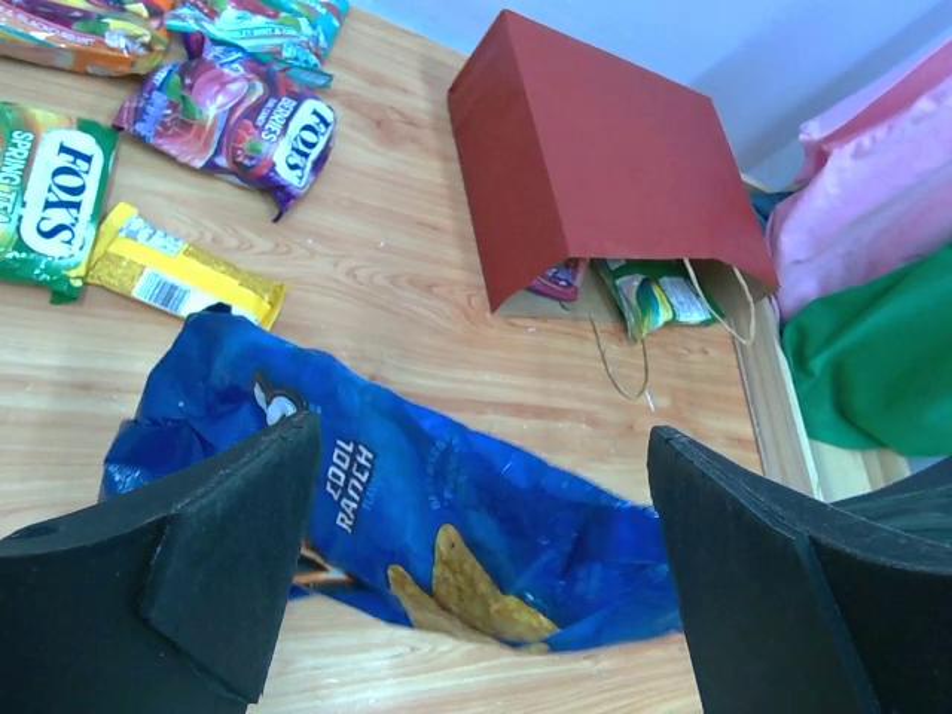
gripper tip distance to the green packet near (54, 155): 39.0 cm
gripper tip distance to the yellow bar wrapper: 34.3 cm
